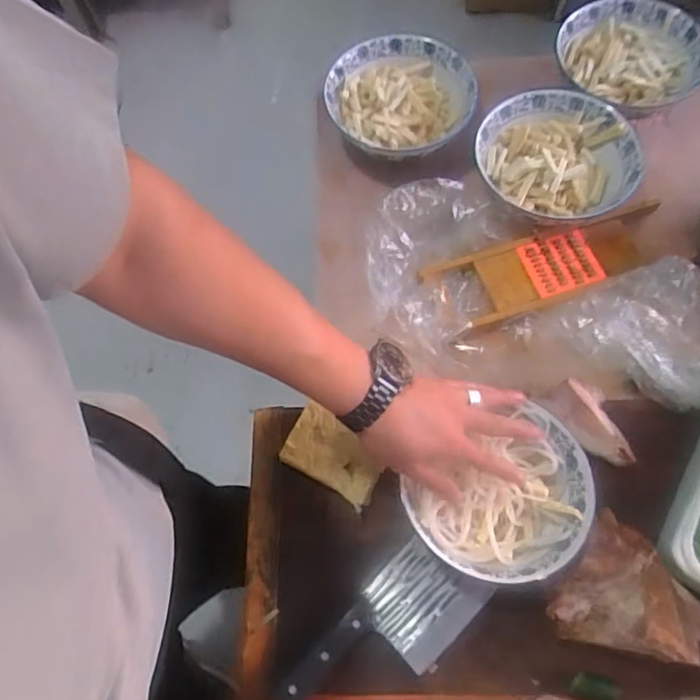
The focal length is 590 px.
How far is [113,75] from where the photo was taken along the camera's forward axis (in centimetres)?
34.9

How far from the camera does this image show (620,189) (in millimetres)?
758

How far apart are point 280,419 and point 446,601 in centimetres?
26.5

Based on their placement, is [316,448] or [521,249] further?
[521,249]

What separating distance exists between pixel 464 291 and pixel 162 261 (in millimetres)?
480

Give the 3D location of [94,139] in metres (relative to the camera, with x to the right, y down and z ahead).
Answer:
(-0.140, -0.115, 0.321)

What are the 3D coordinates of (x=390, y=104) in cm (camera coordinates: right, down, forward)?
(6.1, -36.8, 87.6)

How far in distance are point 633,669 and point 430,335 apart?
0.391 metres

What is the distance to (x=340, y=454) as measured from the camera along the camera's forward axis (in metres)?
0.646

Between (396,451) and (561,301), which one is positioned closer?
(396,451)

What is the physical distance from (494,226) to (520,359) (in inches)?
7.65

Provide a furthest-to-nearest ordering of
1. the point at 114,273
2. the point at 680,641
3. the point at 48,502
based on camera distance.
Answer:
the point at 680,641 → the point at 114,273 → the point at 48,502

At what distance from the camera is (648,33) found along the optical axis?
88.1 cm

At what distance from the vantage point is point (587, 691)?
0.552m

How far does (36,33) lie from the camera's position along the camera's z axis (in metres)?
0.304

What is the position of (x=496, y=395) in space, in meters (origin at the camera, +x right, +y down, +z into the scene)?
(0.147, 0.046, 0.587)

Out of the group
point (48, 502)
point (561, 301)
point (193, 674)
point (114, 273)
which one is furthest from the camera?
point (193, 674)

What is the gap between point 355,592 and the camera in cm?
59.5

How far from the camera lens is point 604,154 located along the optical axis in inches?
31.64

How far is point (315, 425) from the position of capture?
25.33 inches

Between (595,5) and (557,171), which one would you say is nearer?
(557,171)

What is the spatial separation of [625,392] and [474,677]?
0.360 m

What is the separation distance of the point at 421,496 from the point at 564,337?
29.0 cm
